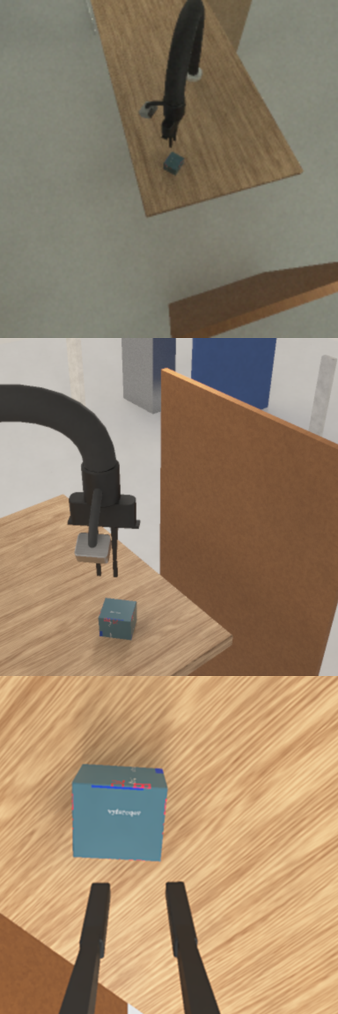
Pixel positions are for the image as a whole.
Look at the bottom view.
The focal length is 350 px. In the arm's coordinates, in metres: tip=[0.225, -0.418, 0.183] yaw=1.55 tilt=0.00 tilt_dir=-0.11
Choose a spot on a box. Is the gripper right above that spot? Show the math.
Box: at (118, 812)
Spot straight below the gripper: (136, 805)
Gap right in the image: about -0.013 m
Gap up in the image: about -0.004 m
Image right, in the arm's axes = (cos(yaw), sin(yaw)) = (cos(1.55), sin(1.55)) = (0.021, 1.000)
Image up, in the arm's axes = (-sin(yaw), cos(yaw)) = (-1.000, 0.021)
Move = gap right * image right + gap up * image up = -0.013 * (0.021, 1.000) + (-0.004) * (-1.000, 0.021) = (0.004, -0.013) m
New position = tip + move = (0.225, -0.418) + (0.004, -0.013) = (0.229, -0.431) m
Distance to move = sqrt(0.004^2 + (-0.013)^2) = 0.014 m
Lined up (within 0.02 m)? 0.014 < 0.02, so yes
